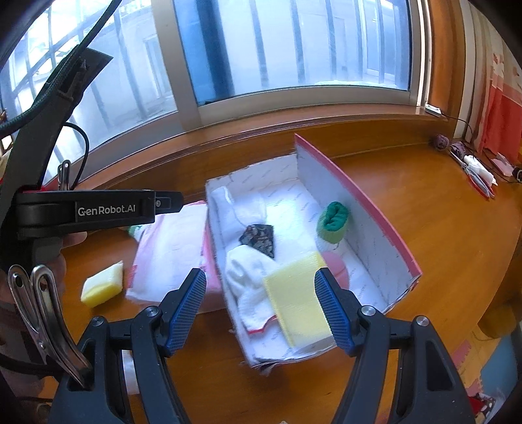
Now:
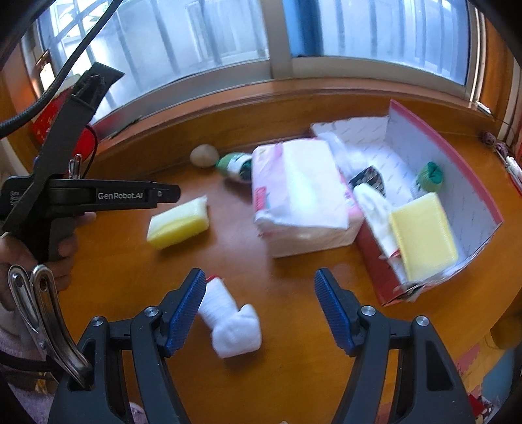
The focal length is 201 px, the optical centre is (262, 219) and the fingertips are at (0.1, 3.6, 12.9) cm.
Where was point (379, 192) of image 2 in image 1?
[263, 250]
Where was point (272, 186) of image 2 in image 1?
[141, 263]
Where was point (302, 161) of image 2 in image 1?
[174, 234]
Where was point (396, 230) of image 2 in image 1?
[271, 295]
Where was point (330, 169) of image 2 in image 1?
[196, 240]
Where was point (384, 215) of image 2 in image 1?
[259, 279]
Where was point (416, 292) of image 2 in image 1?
[267, 368]
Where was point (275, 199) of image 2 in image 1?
[139, 277]
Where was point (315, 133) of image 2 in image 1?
[207, 191]
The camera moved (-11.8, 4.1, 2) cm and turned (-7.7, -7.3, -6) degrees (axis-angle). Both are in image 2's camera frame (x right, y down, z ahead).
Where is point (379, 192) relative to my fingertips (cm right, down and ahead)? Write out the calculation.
Match in image 1: (263, 250)
Lens distortion: too large to triangulate
Depth by eye ≈ 22.2 cm
Right of the camera ≈ 14.9 cm
Down from the camera ≈ -3.4 cm
Offset = (right, down, depth) - fingertips = (14.9, -3.4, 22.2) - (0.1, 3.6, 12.9) = (14.8, -7.0, 9.3) cm
Between the fingers? no
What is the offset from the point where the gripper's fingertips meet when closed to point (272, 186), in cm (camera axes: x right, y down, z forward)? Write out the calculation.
Match in image 1: (141, 263)
Lens distortion: too large to triangulate
Depth by eye ≈ 18.2 cm
Right of the camera = (x - centre x) * depth / focal length = (272 - 262) * 18.2 / 201 = 0.9 cm
Down from the camera = (y - centre y) * depth / focal length = (186 - 219) * 18.2 / 201 = -3.0 cm
Offset = (right, down, depth) - fingertips = (0.9, -3.0, 18.2) - (0.1, 3.6, 12.9) = (0.8, -6.6, 5.3) cm
Between the fingers? no
